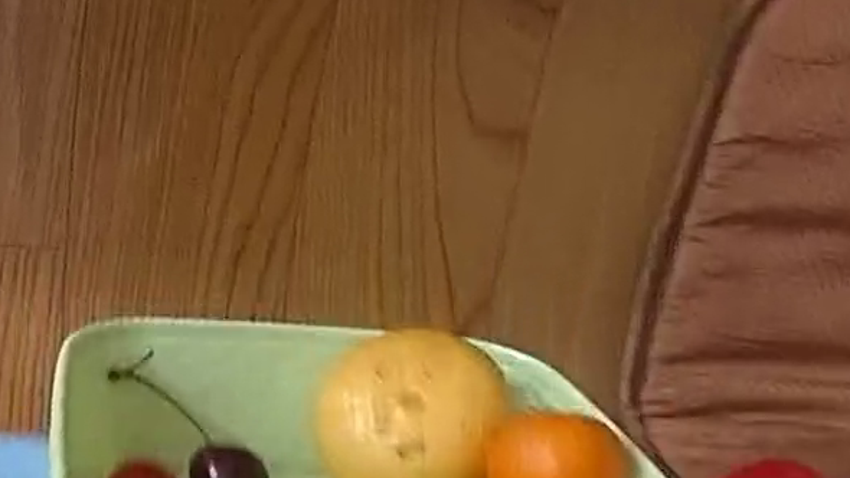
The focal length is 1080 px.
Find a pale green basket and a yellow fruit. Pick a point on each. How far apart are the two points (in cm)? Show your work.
Pale green basket: at (247, 379), depth ≈ 36.8 cm
Yellow fruit: at (406, 412), depth ≈ 33.3 cm
Gap across the image ≈ 5.4 cm
Depth gap = 36.8 - 33.3 = 3.5 cm
Total distance = √(gap across the image² + depth gap²) = √(5.4² + 3.5²) = 6.4 cm
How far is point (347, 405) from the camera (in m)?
0.34
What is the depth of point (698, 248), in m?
0.45
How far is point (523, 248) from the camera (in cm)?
45.1
